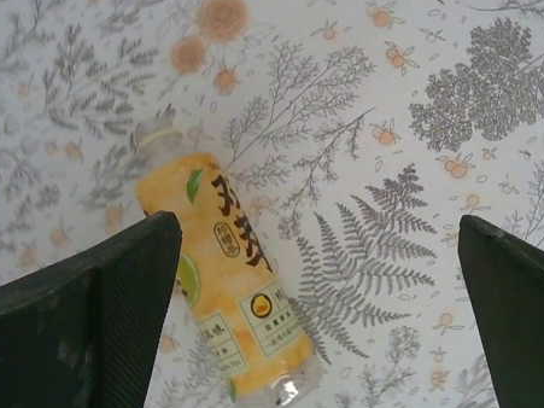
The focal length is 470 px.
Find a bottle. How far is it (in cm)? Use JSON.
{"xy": [259, 343], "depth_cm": 29.2}
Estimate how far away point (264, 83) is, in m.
0.374
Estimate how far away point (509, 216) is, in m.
0.350
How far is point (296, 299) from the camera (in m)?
0.354
